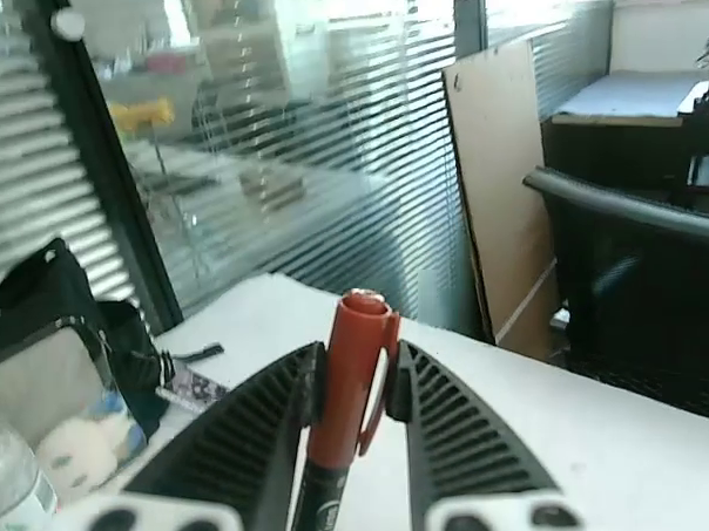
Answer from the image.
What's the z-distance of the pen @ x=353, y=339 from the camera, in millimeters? Around 130 millimeters.
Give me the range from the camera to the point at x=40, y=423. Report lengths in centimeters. It's 49.3 centimeters away.
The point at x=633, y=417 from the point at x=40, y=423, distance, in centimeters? About 56.0 centimeters, straight-line.
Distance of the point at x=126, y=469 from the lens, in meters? 0.559 meters, roughly.
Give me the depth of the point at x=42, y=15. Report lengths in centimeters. About 59.4 centimeters.
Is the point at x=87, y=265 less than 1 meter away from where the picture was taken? yes
